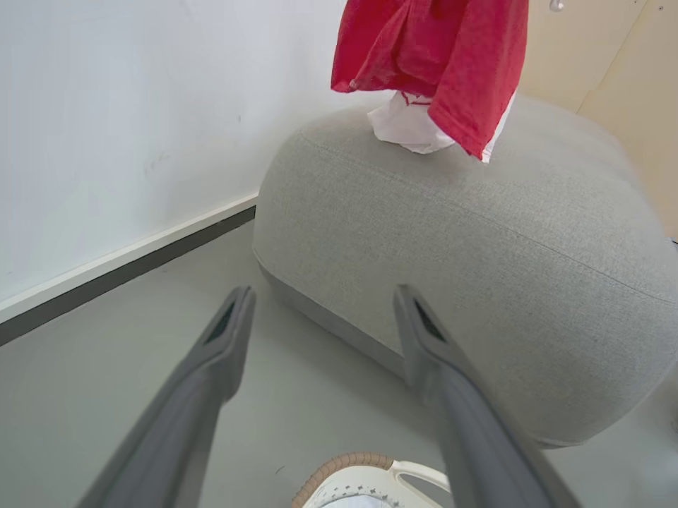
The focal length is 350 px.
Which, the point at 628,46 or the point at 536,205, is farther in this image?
the point at 628,46

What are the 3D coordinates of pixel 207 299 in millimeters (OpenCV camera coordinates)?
(-238, 83, 610)

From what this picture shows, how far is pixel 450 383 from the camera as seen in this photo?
0.07 m

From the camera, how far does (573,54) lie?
123.7cm

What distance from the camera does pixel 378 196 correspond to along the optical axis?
42.7 cm

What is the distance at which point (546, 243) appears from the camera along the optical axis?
379 mm

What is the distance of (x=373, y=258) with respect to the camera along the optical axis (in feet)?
1.45

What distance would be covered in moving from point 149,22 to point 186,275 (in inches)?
16.00

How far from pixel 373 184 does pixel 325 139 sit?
0.10 metres

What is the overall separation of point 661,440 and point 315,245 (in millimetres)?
719

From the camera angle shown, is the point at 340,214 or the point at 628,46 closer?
the point at 340,214

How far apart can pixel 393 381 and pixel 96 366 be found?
0.45 metres

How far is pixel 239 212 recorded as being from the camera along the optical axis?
30.66 inches

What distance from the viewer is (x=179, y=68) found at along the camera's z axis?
511mm

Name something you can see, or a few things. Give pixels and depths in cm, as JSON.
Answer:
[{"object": "sofa", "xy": [462, 247], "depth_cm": 39.6}, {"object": "garment", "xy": [433, 56], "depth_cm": 37.4}]

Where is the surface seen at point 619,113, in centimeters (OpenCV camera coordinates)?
(97.6, -49.0, 124.8)

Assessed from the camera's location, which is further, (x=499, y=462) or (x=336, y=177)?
(x=336, y=177)

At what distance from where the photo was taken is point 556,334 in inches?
14.73
